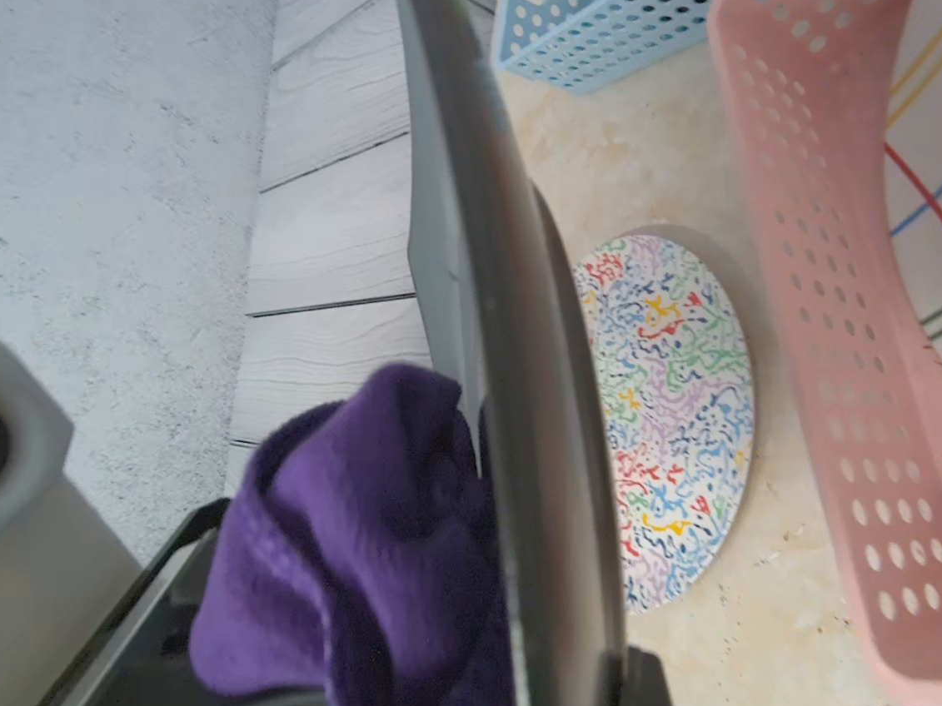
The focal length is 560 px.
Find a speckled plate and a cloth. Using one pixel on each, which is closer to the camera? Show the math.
Speckled plate: at (672, 412), depth ~ 36.3 cm
Cloth: at (351, 533), depth ~ 8.7 cm
Depths: 8.7 < 36.3
Closer to the camera: cloth
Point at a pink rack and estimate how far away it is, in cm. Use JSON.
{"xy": [844, 343], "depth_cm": 23.3}
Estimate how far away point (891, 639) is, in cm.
18.3
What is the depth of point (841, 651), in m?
0.26
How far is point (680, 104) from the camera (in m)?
0.39
